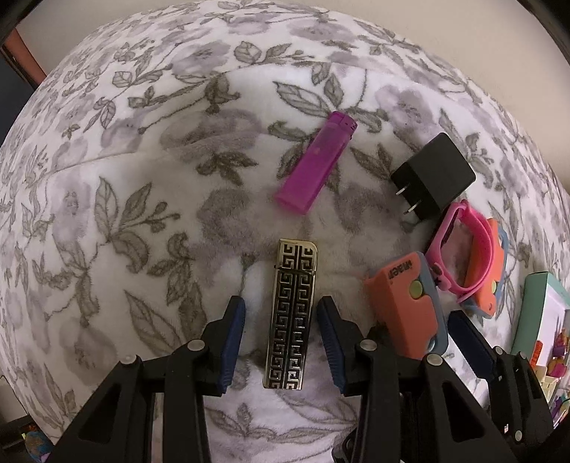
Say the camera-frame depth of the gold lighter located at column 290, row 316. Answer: That's 10.8 centimeters.
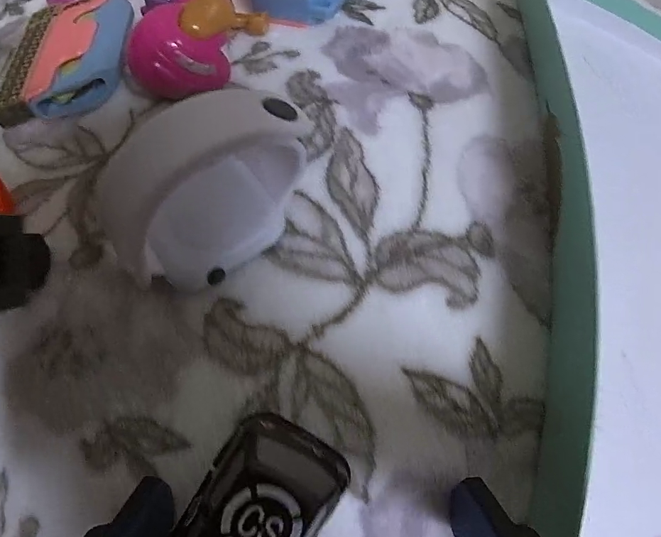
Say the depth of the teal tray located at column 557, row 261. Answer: That's 12.8 centimeters.
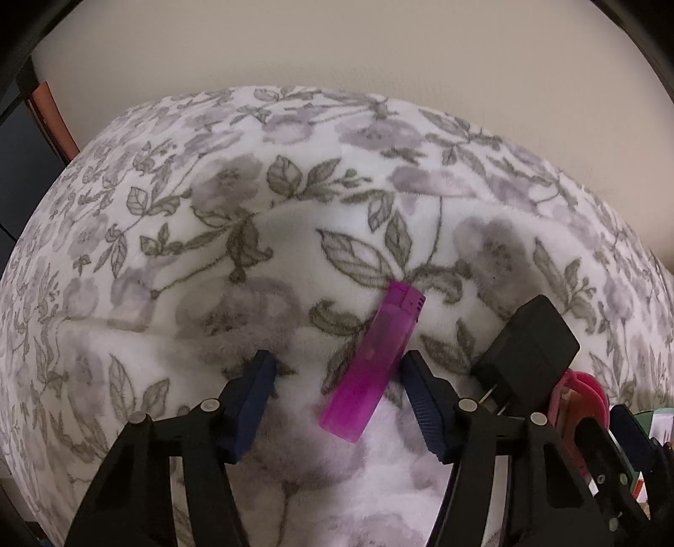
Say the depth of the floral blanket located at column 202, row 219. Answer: That's 16.2 centimeters.
